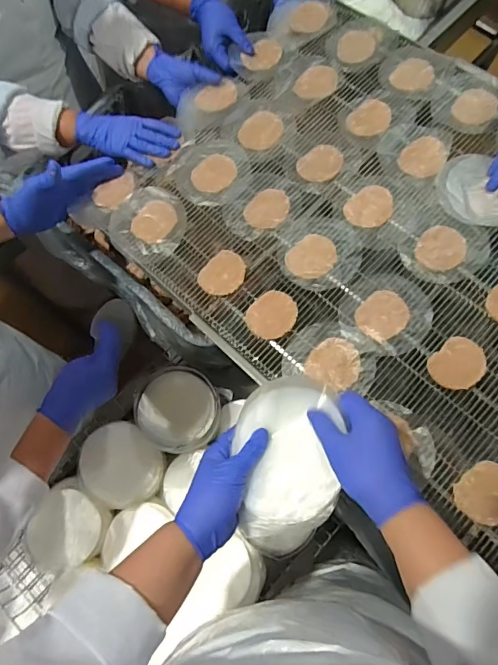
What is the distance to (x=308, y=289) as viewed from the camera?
640 mm

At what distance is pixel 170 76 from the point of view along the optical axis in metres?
0.805

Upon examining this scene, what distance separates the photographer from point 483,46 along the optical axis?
5.947 feet

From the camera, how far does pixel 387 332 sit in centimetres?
60.4

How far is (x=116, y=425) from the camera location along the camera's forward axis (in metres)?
0.803

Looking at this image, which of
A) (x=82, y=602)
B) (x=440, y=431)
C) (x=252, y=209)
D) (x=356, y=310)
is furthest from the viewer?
(x=252, y=209)

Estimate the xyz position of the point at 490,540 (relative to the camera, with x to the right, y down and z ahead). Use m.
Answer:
(0.278, 0.240, 0.515)

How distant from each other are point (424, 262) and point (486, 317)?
11.1 centimetres

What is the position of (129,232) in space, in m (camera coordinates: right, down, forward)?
(-0.186, -0.155, 0.694)

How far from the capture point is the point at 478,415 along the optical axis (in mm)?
564

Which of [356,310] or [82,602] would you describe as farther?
[356,310]

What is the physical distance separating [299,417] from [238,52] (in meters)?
0.657

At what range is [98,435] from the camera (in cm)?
79.5

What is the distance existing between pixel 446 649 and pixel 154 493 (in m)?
0.554

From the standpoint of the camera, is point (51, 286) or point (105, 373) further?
point (51, 286)

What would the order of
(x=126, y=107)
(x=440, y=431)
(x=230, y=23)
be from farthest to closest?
(x=126, y=107), (x=230, y=23), (x=440, y=431)

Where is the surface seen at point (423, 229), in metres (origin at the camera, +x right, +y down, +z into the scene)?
(0.256, -0.151, 0.656)

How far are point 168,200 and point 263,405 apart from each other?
38.4 cm

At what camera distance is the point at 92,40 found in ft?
2.710

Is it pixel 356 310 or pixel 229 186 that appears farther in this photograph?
pixel 229 186

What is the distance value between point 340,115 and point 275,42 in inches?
7.86

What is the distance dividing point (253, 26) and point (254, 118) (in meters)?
0.407

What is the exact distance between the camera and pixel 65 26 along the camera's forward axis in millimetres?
844
